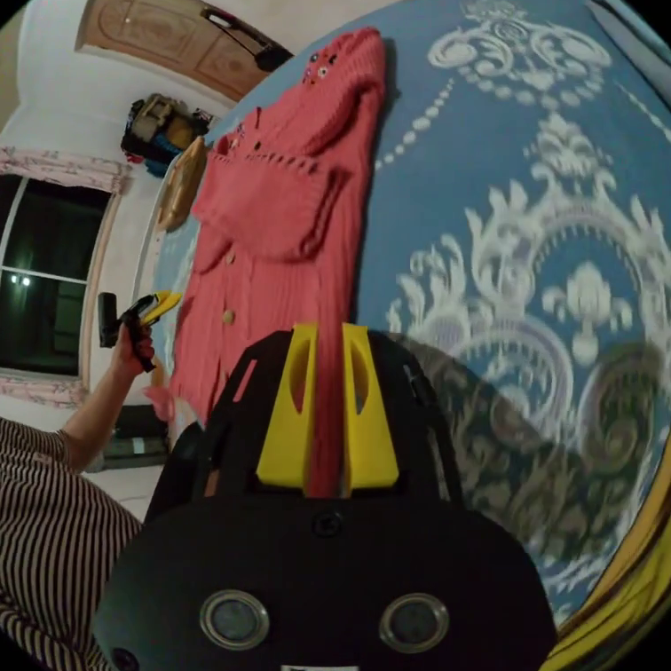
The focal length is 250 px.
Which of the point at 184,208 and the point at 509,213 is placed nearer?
the point at 509,213

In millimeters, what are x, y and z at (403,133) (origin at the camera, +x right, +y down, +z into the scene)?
(121, -354, 345)

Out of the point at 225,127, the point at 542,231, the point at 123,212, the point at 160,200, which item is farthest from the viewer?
the point at 123,212

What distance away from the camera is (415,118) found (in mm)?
328

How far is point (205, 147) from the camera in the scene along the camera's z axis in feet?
3.67

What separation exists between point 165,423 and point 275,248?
5.29 metres

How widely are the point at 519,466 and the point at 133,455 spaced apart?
5756mm

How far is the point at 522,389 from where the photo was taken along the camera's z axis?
0.731 ft

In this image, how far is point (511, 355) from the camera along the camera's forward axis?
235 millimetres

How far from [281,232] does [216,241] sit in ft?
1.20

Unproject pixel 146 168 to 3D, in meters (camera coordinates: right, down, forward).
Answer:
(-3.847, -3.413, 3.490)

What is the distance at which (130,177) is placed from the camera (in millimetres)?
3326

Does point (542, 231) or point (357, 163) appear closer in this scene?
point (542, 231)

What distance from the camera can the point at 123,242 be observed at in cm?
361.9

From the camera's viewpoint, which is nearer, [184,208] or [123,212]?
[184,208]

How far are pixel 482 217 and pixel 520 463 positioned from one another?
29.5 cm

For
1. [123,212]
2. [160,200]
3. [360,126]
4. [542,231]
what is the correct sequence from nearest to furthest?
1. [542,231]
2. [360,126]
3. [160,200]
4. [123,212]

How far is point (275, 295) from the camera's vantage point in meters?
0.49

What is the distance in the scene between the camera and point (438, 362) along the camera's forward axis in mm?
291

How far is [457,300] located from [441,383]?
10.3 centimetres

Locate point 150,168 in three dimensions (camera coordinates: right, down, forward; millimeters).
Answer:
(-3608, -3278, 3396)

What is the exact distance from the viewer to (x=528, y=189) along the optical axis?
0.22 m

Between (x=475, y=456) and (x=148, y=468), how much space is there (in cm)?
576.7
